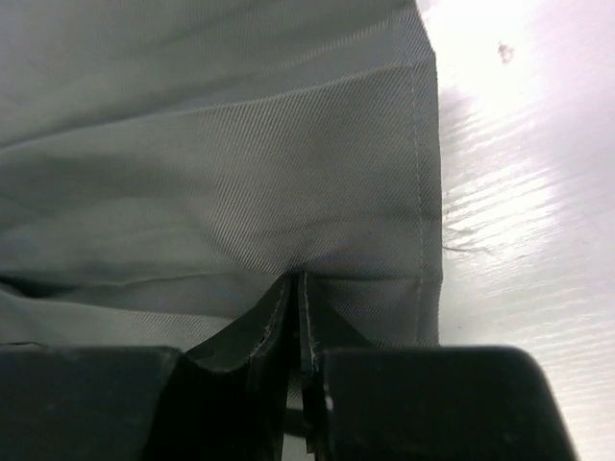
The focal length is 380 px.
> Checking: how far is the surface at column 553, row 338 from my camera right now? Use a full sentence.
The depth at the surface at column 553, row 338 is 150 mm.
> distance from camera to the surface at column 166, row 64? Use a full sentence.
The distance from the camera to the surface at column 166, row 64 is 137 mm.
> From the camera's point of view, is the surface at column 102, row 223 more than 400 mm away? (yes/no)
No
> For my depth test, please say which of the surface at column 39, row 258 and the surface at column 307, row 79 is the farther object. Use a full sentence.
Depth comparison of the surface at column 39, row 258 and the surface at column 307, row 79: the farther is the surface at column 39, row 258.
> From this vantage point, how far off is the surface at column 500, row 240? Use a full sentence.
The camera's distance to the surface at column 500, row 240 comes out to 144 mm.
